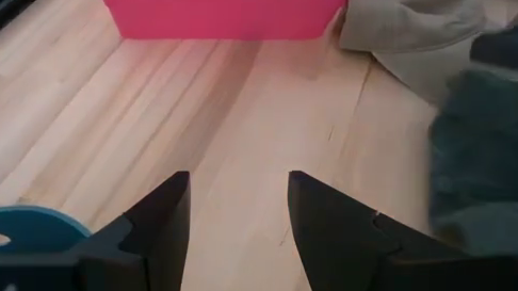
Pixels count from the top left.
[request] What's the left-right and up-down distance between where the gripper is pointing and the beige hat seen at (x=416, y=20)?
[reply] right: 20.6 cm / up: 4.0 cm
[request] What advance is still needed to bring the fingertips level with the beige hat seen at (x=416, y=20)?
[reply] 28.2 cm
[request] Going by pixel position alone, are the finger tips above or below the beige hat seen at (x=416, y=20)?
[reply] below
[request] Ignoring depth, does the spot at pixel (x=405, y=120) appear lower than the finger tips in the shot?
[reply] no
